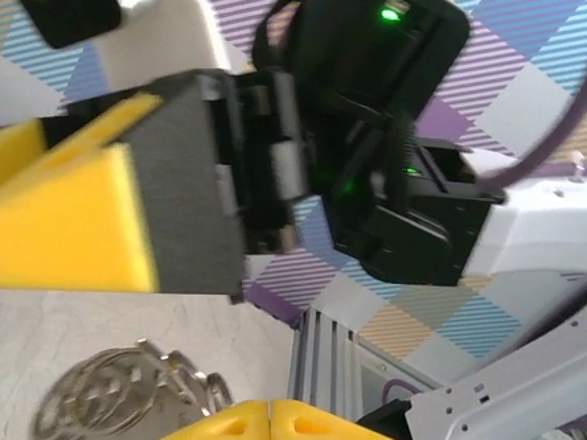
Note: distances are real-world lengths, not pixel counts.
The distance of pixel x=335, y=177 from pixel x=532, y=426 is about two hundred seventy-nine millimetres.
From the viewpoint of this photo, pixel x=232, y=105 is one hundred fifty-four millimetres away.
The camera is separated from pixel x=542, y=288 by seven hundred twenty-eight millimetres.
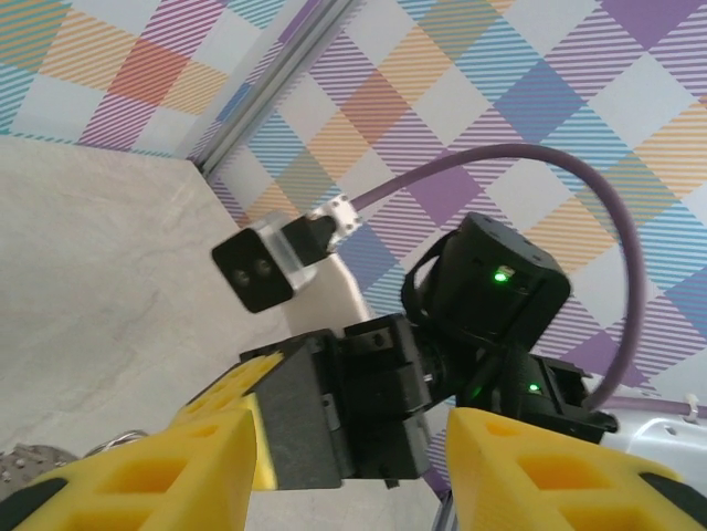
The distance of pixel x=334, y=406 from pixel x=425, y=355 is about seventy-eight millimetres.
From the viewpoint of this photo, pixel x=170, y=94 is six hundred forty-seven millimetres away.
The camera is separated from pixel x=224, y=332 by five hundred fifty-nine millimetres.
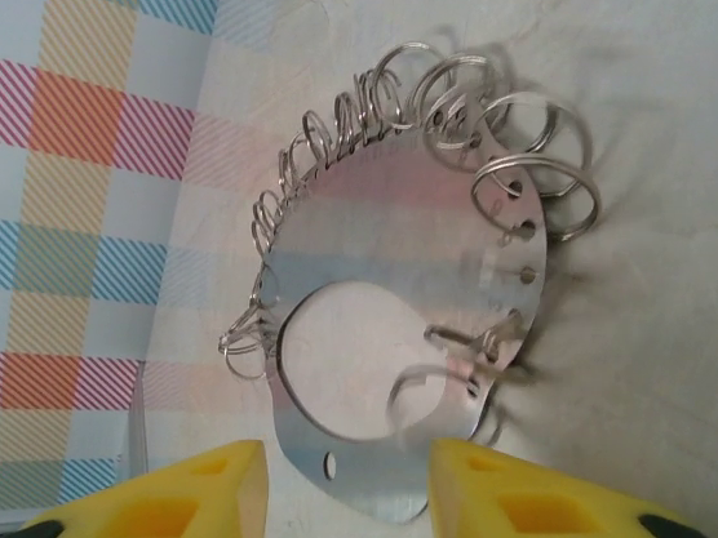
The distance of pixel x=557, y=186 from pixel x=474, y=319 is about thirty-five millimetres.
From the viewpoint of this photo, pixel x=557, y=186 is one hundred three millimetres away.
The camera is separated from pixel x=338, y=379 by one hundred seventy-one millimetres.
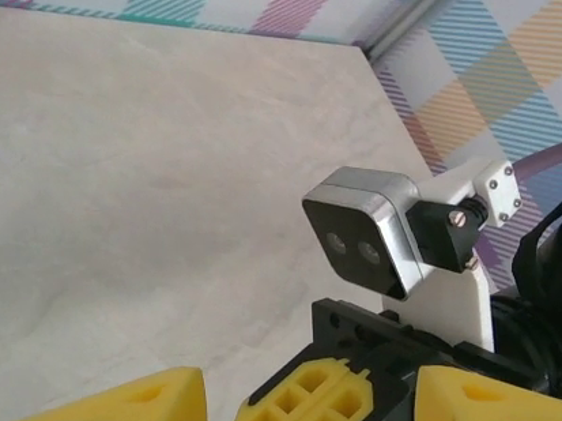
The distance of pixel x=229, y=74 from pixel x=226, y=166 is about one hundred twenty-seven millimetres.
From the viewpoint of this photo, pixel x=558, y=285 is two hundred twenty-three millimetres away.
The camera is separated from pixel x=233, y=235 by four hundred eighty-two millimetres.
